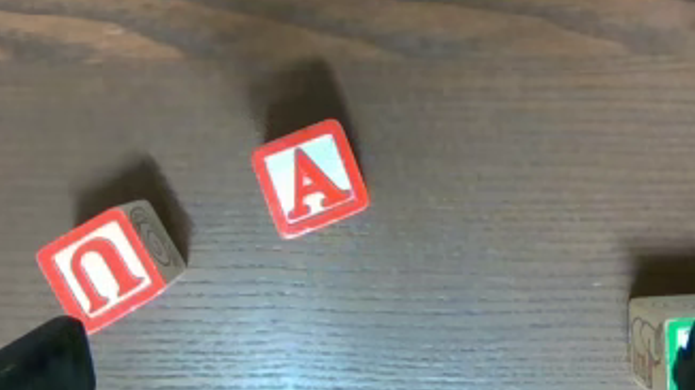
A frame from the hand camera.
Q: If the hand keeps moving straight where it points, how far until the fingertips are level with the cube seen at x=661, y=316?
A: 4.0 inches
Q: Tell me the sideways offset of the cube seen at x=661, y=316 relative to the end effector.
A: 3.6 inches to the right
